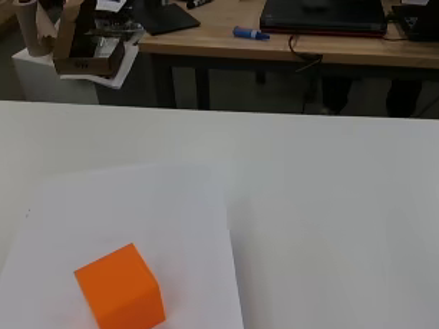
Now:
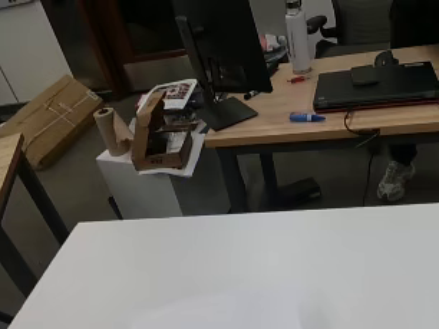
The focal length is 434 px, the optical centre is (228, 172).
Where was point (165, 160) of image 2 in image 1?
[92, 65]
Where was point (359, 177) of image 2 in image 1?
hidden
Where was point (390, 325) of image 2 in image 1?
[314, 219]
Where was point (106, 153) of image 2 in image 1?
[25, 51]
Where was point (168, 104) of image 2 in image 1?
[101, 4]
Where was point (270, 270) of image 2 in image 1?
[196, 163]
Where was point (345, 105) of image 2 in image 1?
[291, 26]
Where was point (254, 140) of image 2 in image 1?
[193, 50]
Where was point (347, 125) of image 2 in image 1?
[292, 47]
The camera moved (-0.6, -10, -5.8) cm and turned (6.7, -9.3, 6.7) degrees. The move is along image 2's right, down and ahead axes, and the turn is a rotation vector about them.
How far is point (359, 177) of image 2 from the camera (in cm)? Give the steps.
Match in image 1: hidden, so can't triangulate
Depth by eye ≈ 231.0 cm
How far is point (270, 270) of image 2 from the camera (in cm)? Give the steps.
Match in image 1: (196, 163)
Lens distortion: small
With the camera's turn undone = (196, 163) rotated by (-6.7, 9.3, -6.7) degrees = (269, 214)
Shift in y = 214 - 270 = -56 px
Pixels from centre = 214 - 172 = 42 px
Depth = (focal length * move down - pixels from centre * move ahead) / shift = (434 * (-10) - 42 * (-5.8)) / (-56) = (-4340 - (-243.6)) / (-56) = -4096.4 / (-56) = 73.1 cm
